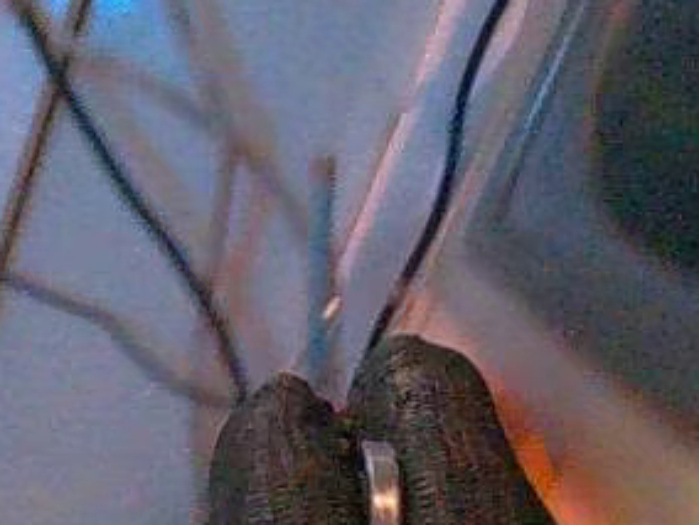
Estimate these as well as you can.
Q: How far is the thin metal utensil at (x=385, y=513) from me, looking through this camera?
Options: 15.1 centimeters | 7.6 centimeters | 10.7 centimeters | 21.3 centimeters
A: 7.6 centimeters
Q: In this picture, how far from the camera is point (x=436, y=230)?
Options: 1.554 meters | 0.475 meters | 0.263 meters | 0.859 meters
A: 0.475 meters
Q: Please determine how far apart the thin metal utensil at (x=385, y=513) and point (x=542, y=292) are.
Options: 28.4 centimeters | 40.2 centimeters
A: 28.4 centimeters
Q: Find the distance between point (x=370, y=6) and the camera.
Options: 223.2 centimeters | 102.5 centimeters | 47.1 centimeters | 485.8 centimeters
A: 47.1 centimeters
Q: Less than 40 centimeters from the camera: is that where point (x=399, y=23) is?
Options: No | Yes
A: No
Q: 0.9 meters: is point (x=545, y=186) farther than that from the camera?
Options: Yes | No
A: No
